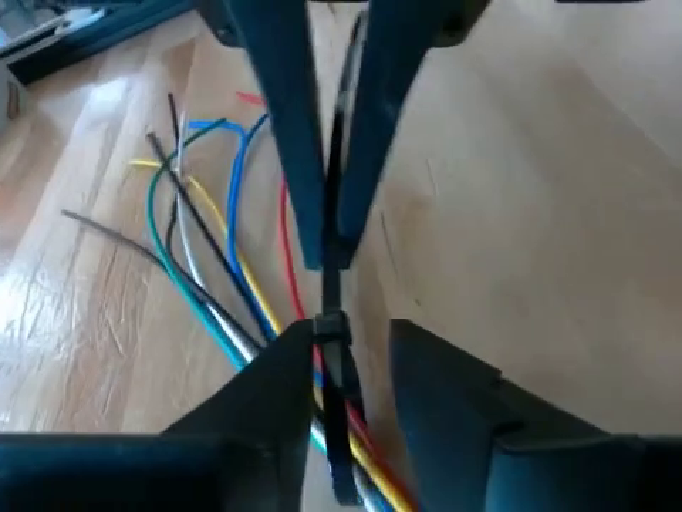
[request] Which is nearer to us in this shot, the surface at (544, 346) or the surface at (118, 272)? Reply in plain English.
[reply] In the comparison between the surface at (544, 346) and the surface at (118, 272), the closer to the camera is the surface at (544, 346).
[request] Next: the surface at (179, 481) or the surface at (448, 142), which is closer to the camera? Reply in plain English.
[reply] Comparing how far the surface at (179, 481) and the surface at (448, 142) are from the camera, the nearer is the surface at (179, 481).
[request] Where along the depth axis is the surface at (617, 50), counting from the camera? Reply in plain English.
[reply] The surface at (617, 50) appears at a camera distance of 18.0 centimetres.
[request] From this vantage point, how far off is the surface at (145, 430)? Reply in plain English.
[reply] Judging by eye, the surface at (145, 430) is 13.4 centimetres from the camera.
